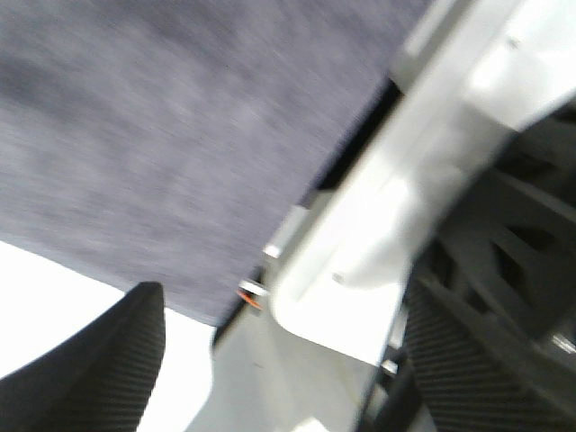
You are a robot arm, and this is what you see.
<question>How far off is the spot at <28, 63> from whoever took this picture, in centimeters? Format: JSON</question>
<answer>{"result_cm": 16.0}</answer>
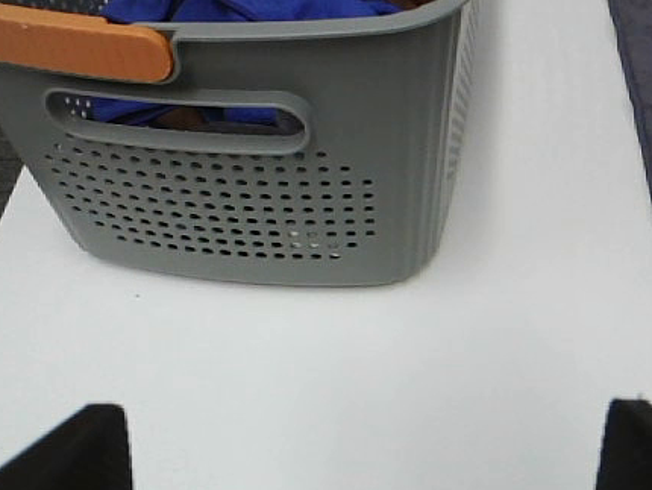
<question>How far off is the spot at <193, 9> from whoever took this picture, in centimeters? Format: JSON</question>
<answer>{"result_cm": 50.9}</answer>
